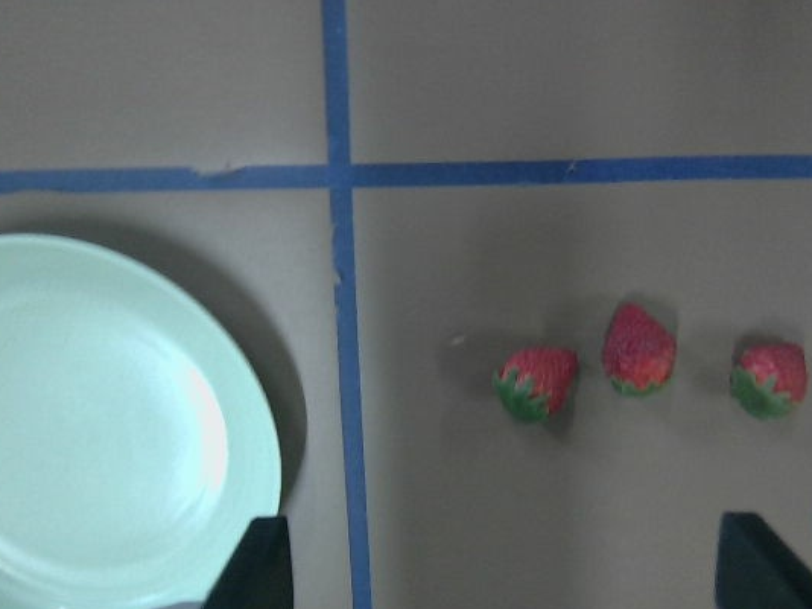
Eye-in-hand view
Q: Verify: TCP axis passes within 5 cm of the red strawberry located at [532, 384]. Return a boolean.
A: True
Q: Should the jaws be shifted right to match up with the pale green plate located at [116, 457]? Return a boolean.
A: False
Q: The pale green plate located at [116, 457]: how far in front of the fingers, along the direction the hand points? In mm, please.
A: 165
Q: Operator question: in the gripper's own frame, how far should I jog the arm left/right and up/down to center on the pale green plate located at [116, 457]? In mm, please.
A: 173 to the left, 43 down
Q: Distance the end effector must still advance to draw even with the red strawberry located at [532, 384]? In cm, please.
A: 14.6
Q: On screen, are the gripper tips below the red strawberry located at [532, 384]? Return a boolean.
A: True
